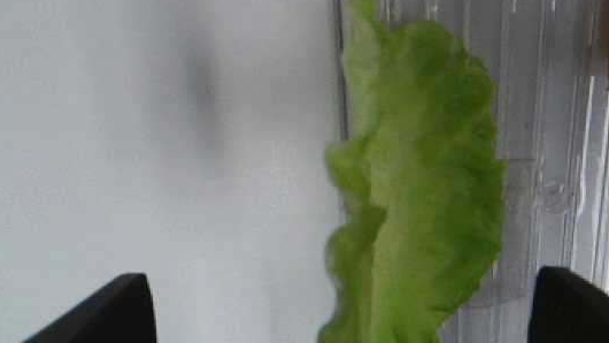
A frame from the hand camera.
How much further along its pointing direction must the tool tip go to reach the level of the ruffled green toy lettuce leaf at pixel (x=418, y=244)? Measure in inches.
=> 1.8 inches or so.
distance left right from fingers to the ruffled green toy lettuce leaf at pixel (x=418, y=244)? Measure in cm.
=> 2.4 centimetres to the right, approximately.
